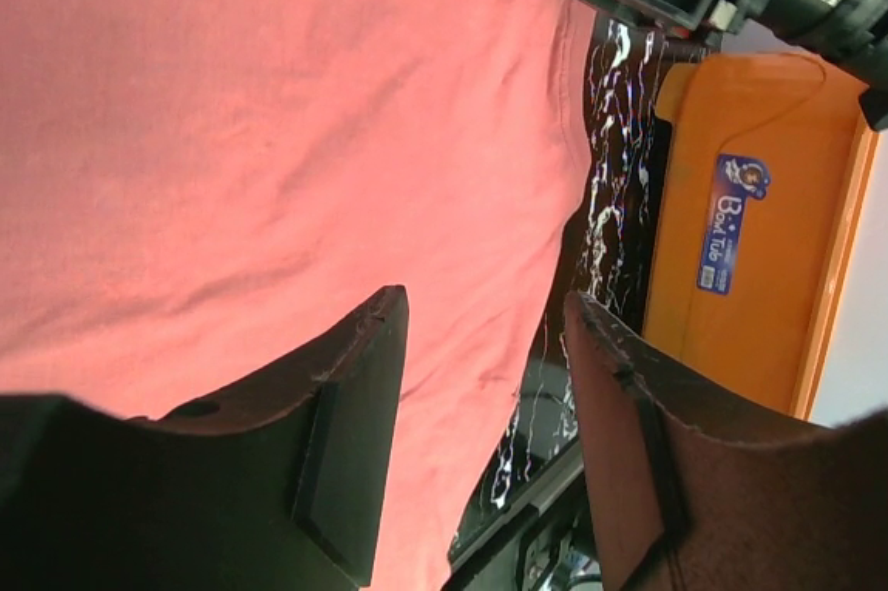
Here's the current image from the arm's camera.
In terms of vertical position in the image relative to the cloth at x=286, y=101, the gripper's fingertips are further down.
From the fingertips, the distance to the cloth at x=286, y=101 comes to 13 centimetres.
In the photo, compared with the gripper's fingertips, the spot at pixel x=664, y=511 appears lower.
